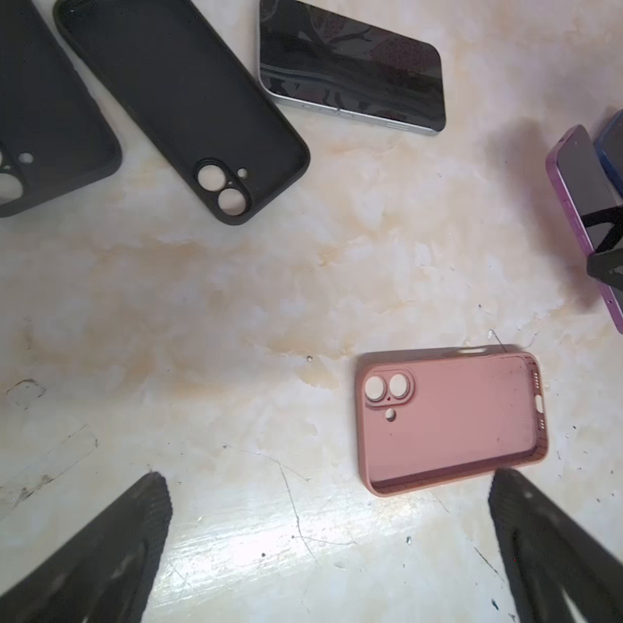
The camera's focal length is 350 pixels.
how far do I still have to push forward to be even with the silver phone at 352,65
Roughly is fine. around 23 cm
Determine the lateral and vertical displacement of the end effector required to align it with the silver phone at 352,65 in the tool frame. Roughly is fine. right: 2 cm, then up: 11 cm
